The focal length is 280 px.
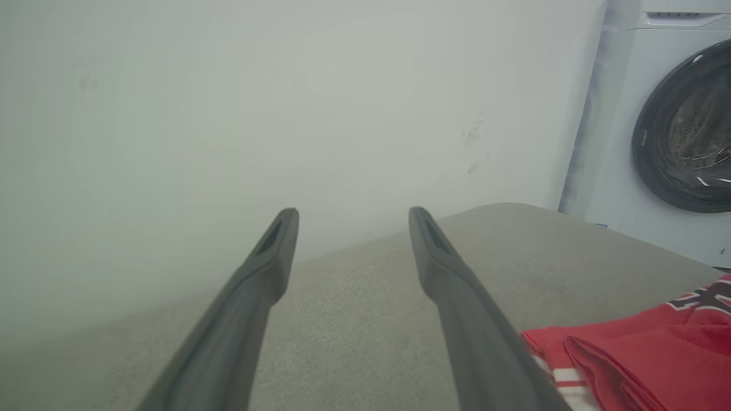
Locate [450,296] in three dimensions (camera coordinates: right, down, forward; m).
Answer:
(0.022, 0.025, 0.070)

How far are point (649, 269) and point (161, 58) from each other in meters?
0.72

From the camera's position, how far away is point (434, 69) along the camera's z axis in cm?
60.5

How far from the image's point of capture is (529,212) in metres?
0.52

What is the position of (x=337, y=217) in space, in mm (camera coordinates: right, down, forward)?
(-55, 46, 594)

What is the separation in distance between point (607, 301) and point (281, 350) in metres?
0.34

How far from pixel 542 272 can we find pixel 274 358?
318 mm

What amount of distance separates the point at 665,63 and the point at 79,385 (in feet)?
4.13

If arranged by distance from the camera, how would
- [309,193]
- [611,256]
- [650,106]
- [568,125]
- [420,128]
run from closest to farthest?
[611,256] → [309,193] → [420,128] → [650,106] → [568,125]

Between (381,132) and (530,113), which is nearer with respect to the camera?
(381,132)

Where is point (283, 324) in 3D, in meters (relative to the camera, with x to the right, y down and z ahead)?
(-0.080, 0.129, 0.278)

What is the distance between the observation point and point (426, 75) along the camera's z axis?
1.968ft

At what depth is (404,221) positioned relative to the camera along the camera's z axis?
679 mm

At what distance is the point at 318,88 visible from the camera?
50.3cm

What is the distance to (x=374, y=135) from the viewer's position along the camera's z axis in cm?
58.2

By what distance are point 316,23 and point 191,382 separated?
536mm

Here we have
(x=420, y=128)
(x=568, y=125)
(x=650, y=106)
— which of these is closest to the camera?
(x=420, y=128)

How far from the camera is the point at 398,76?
1.868ft

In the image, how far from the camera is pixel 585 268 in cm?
34.8

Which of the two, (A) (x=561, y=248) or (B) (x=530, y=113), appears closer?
(A) (x=561, y=248)

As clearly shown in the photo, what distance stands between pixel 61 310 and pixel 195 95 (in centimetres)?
39.8

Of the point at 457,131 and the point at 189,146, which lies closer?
the point at 189,146

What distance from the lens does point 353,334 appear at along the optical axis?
0.861 feet
